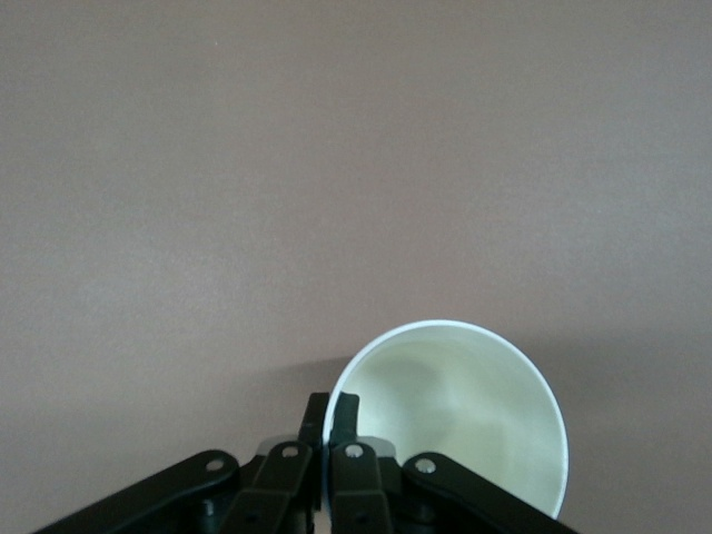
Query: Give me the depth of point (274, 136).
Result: Approximately 22.5 centimetres.
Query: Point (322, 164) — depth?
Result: Estimated at 22.4 centimetres.
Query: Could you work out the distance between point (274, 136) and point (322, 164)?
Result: It's about 2.9 centimetres.
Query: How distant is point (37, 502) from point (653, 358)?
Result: My estimate is 30.9 centimetres.
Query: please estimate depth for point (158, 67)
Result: 22.8 centimetres.
